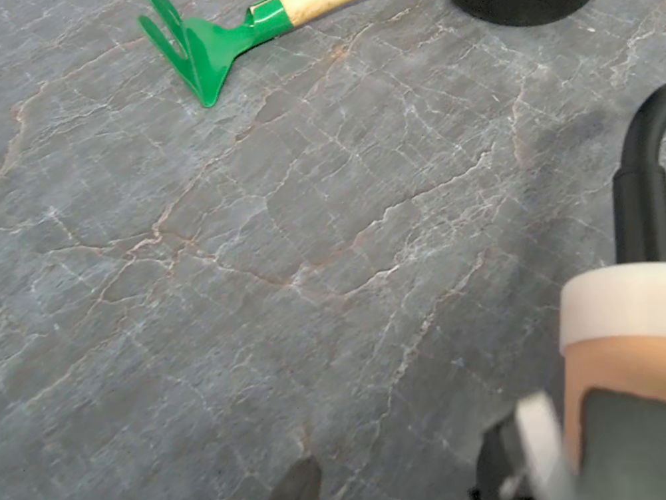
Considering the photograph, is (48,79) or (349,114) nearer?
(349,114)

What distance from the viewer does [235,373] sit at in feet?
0.557

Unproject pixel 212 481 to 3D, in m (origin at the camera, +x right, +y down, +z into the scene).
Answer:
(-0.036, 0.068, 0.155)

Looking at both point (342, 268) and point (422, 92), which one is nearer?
point (342, 268)

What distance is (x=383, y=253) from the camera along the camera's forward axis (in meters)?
0.178

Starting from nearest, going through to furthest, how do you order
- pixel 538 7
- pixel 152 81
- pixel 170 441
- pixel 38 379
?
pixel 170 441 → pixel 38 379 → pixel 538 7 → pixel 152 81

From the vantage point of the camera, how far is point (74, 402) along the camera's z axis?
179 mm

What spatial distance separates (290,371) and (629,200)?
0.121 m

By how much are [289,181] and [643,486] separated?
16.9cm

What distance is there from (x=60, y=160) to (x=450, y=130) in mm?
185

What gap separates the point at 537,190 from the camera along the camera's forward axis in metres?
0.175

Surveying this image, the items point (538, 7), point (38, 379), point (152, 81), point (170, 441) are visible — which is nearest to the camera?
point (170, 441)

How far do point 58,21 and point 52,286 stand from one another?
177mm

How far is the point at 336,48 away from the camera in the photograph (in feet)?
0.792

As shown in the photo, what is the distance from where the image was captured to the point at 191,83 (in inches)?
9.06

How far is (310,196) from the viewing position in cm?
19.9

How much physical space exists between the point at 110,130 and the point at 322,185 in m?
0.116

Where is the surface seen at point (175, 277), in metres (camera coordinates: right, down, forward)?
(-0.060, 0.010, 0.194)

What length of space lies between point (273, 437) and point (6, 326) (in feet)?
0.385

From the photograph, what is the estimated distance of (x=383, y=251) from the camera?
178mm

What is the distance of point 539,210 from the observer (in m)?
0.170

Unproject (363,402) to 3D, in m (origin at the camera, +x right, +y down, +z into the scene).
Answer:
(0.012, 0.048, 0.154)
